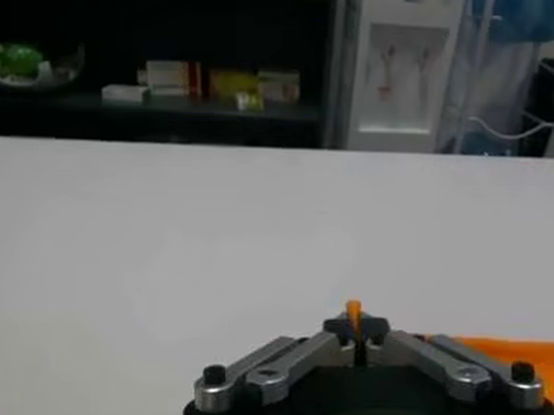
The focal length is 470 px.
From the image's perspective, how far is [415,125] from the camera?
147.4 cm

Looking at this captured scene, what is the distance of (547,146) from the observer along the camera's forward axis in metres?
1.52

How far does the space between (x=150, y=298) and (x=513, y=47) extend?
183.0cm

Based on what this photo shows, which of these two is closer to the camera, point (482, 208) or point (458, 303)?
point (458, 303)

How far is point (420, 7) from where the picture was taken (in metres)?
1.27

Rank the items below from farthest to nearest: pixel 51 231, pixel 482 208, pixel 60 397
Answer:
pixel 482 208 → pixel 51 231 → pixel 60 397

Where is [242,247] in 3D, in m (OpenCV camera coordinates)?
(-0.022, 0.027, 0.323)

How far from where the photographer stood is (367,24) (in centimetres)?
130.0

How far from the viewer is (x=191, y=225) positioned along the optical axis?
0.34 metres

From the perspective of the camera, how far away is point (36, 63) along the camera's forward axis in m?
1.49

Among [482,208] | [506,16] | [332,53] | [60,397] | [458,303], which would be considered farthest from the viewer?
[332,53]

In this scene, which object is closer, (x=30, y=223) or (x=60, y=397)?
(x=60, y=397)

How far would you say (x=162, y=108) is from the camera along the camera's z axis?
1533mm

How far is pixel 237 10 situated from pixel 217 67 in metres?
0.21

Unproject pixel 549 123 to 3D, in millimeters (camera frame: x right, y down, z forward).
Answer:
(932, -287, 1495)

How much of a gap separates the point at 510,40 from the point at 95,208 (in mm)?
1484

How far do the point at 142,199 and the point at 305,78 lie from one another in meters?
1.45

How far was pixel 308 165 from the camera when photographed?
435mm

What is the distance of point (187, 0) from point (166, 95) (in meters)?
0.33

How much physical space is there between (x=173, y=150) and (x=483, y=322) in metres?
0.31

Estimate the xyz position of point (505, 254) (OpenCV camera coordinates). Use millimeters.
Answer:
(165, 34, 319)

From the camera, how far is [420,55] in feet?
4.45

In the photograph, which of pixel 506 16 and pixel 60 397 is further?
pixel 506 16
